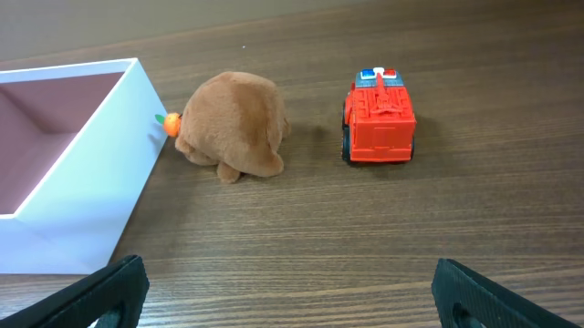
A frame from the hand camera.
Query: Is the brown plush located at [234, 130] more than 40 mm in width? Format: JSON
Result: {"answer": true}
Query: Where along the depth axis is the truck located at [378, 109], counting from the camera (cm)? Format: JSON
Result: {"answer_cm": 23.8}
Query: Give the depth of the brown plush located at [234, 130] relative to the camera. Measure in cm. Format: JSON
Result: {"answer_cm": 25.5}
